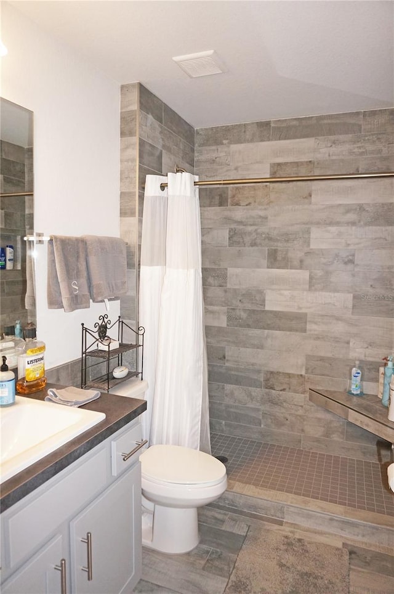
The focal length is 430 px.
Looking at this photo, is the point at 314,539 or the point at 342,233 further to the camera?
the point at 342,233

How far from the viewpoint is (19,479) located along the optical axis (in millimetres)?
1184

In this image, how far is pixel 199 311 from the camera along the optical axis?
8.57ft

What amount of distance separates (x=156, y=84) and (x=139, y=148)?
1.26 ft

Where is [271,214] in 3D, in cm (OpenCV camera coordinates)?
(55, -61, 316)

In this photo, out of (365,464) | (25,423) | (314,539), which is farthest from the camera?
(365,464)

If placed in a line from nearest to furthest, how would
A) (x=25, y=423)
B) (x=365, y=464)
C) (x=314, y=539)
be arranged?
(x=25, y=423)
(x=314, y=539)
(x=365, y=464)

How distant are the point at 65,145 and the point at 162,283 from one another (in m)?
0.95

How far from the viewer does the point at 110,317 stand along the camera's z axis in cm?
261

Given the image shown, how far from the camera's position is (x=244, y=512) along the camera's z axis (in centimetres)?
254

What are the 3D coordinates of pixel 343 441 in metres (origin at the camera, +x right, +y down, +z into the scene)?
(1.05, 1.04, 3.07)

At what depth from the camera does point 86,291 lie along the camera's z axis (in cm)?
214

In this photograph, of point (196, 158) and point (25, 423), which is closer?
point (25, 423)

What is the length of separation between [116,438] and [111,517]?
29cm

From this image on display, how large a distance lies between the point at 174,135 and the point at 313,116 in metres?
1.00

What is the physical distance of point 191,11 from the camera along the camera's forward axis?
70.6 inches

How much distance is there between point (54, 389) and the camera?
1813 mm

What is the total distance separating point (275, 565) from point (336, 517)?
47 cm

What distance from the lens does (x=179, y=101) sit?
2.82 metres

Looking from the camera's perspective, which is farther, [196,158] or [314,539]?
[196,158]

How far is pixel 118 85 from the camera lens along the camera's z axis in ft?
8.38

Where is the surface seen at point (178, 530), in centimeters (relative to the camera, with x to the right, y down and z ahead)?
(-9, 120, 219)

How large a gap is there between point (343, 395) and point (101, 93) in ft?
8.16
